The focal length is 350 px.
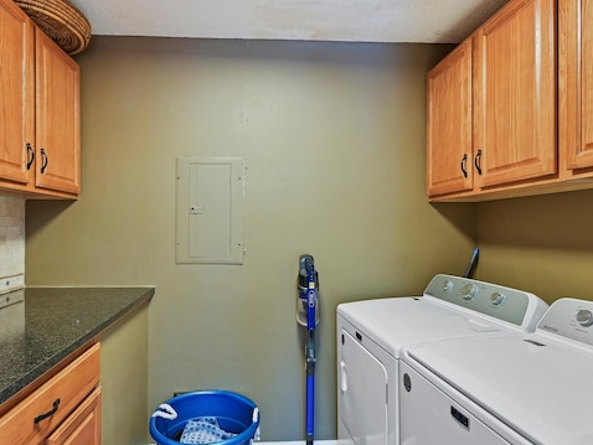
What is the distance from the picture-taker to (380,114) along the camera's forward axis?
2.08 metres

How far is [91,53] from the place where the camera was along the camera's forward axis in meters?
1.83

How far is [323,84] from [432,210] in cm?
94

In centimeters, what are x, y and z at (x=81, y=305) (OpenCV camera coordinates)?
(-94, 36, 143)

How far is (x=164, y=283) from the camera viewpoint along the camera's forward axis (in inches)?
73.9

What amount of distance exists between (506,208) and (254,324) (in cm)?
145

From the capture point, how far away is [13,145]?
128 centimetres

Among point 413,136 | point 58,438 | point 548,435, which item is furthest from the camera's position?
point 413,136

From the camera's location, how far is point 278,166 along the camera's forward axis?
6.49 feet

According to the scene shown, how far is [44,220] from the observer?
1788 mm

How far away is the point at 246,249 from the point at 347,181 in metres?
0.69

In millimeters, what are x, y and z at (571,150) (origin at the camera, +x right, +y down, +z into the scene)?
(855, -223, 1214)

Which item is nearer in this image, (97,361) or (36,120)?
(97,361)

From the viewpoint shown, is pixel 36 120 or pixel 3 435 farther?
pixel 36 120

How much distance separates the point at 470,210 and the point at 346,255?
770 mm

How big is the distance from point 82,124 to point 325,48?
4.56 ft

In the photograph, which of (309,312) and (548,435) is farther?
(309,312)

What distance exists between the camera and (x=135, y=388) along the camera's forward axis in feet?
5.36

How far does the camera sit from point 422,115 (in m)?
2.11

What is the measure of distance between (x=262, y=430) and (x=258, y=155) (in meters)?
1.54

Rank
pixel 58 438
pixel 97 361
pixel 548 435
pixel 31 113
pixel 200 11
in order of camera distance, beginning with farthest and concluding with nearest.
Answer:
pixel 200 11
pixel 31 113
pixel 97 361
pixel 58 438
pixel 548 435

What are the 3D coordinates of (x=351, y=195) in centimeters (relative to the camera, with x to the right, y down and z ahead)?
(30, -15, 204)

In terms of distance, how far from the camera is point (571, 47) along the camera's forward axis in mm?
1219
